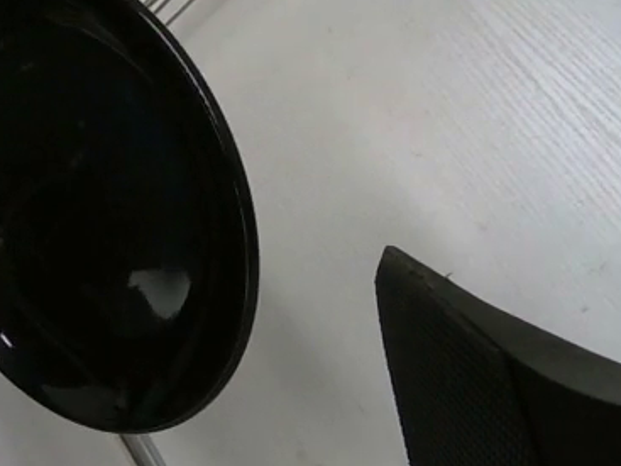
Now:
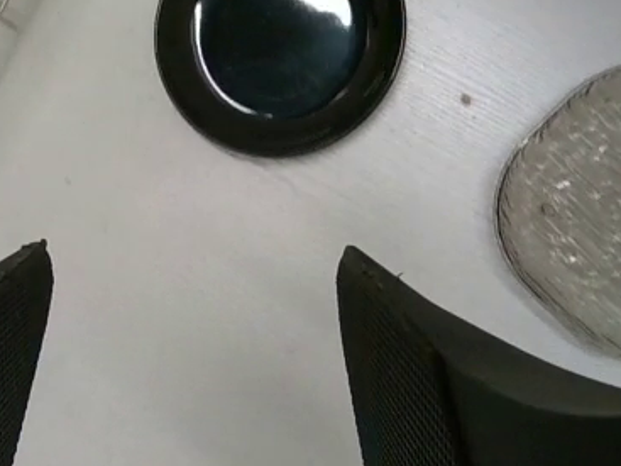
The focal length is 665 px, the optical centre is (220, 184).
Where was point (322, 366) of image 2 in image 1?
[510, 247]
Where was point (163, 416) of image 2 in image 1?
[346, 248]
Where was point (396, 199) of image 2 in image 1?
out of view
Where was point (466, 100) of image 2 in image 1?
out of view
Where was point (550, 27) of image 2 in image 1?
out of view
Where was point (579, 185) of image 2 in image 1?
out of view
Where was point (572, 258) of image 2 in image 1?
out of view
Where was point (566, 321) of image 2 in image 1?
out of view
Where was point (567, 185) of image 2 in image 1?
out of view
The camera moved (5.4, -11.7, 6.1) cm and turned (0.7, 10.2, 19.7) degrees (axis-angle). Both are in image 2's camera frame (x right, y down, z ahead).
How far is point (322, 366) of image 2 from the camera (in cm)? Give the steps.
In image 1: (510, 247)
Lens distortion: small
Without the rotation = (510, 247) rotated by (-0.7, -10.2, -19.7) degrees = (385, 175)
Shift in y = 175 - 366 = -191 px
Pixels from centre = 175 - 184 = -9 px
Depth = (focal length * move down - pixels from centre * move ahead) / shift = (665 * (-11.7) - (-9) * 6.1) / (-191) = (-7780.5 - (-54.9)) / (-191) = -7725.6 / (-191) = 40.4 cm
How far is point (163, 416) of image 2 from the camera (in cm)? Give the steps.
In image 1: (346, 248)
Lens distortion: small
Without the rotation = (346, 248) rotated by (-0.7, -10.2, -19.7) degrees = (244, 229)
Shift in y = 229 - 416 = -187 px
Pixels from centre = 229 - 184 = 45 px
Depth = (focal length * move down - pixels from centre * move ahead) / shift = (665 * (-11.7) - 45 * 6.1) / (-187) = (-7780.5 - 274.5) / (-187) = -8055 / (-187) = 43.1 cm
